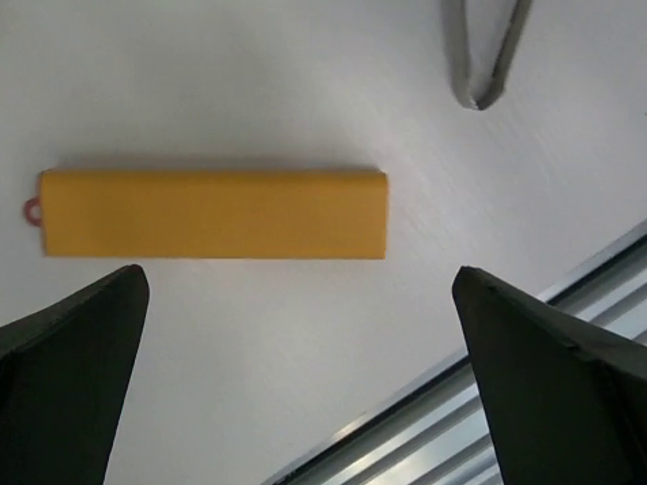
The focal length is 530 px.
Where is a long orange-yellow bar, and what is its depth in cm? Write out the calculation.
Pixel: (210, 214)
Endpoints: (41, 214), (386, 214)
Size in the image = 386 - 41 = 345 px
Physical size ~ 19.6 cm
Distance from the camera = focal length * physical size / size in the image = 530 * 19.6 / 345 = 30.1 cm
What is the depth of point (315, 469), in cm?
36.9
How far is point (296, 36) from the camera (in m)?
0.308
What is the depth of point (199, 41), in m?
0.307
